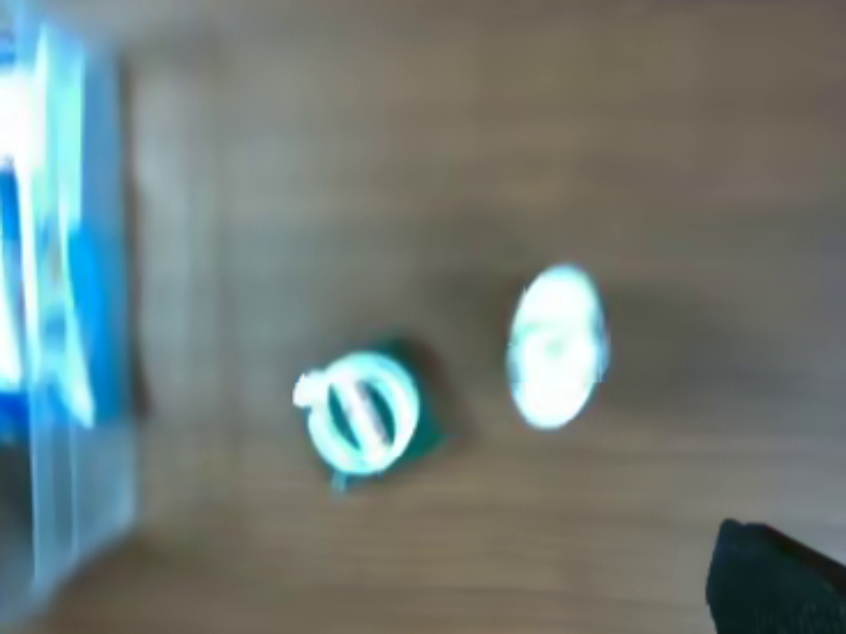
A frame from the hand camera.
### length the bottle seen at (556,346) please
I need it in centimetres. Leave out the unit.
6.0

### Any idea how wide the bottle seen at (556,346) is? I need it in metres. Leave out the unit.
0.040

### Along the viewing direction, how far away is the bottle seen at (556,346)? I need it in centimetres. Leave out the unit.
27.4

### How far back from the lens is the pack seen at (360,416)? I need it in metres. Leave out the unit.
0.382

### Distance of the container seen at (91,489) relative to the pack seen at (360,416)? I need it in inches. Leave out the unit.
7.3

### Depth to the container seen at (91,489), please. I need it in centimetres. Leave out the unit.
44.7

